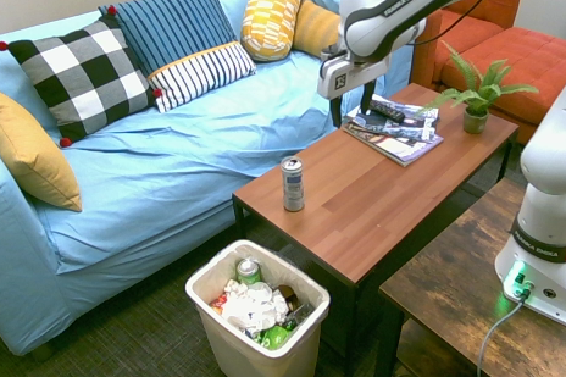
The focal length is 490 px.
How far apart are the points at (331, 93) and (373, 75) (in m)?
0.132
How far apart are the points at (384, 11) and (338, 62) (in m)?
0.209
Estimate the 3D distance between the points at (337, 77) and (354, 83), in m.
0.063
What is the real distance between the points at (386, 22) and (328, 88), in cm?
22.8
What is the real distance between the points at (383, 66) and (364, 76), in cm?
6.4
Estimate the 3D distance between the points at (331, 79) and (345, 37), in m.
0.139
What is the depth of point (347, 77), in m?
1.031
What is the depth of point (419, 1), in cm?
77.7
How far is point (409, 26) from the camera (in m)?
0.807
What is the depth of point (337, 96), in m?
1.052
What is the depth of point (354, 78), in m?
1.051
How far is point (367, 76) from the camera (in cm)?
108.0
